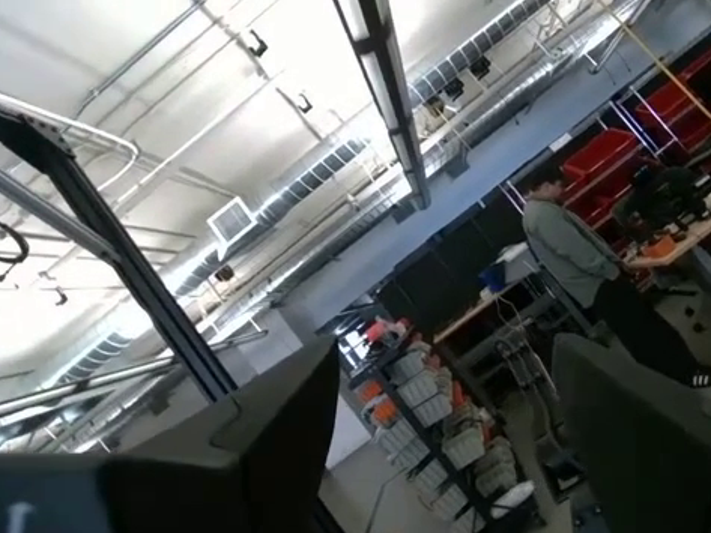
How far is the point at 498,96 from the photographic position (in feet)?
14.111

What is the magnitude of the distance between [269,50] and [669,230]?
236.8 centimetres

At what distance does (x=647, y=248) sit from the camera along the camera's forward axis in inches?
93.65

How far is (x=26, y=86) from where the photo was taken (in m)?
2.082

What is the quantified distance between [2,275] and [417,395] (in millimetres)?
2477

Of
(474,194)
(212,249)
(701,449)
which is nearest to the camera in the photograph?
(701,449)

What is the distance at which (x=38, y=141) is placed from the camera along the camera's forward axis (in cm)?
66.4

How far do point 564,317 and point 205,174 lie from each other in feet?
9.265

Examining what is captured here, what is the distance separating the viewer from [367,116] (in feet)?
11.750

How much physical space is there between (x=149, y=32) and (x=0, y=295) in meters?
1.942

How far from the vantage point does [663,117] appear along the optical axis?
3638 millimetres

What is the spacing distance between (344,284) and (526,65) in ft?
8.709

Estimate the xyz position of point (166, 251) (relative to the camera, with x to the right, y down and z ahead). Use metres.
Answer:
(-1.452, -0.116, 3.874)

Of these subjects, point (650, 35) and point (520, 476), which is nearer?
point (520, 476)

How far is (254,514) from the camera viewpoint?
0.200 ft

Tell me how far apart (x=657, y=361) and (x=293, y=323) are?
3.237 meters

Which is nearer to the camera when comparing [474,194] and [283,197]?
[283,197]

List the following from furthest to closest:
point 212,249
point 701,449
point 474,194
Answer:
point 474,194, point 212,249, point 701,449

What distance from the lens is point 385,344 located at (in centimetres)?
282.5

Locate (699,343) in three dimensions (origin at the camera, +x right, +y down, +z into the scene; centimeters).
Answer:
(212.8, 47.4, 279.5)

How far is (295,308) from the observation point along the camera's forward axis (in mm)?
4888

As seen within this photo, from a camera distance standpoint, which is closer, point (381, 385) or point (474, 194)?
point (381, 385)

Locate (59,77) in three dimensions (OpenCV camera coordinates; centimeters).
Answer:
(-123.6, -79.5, 213.3)
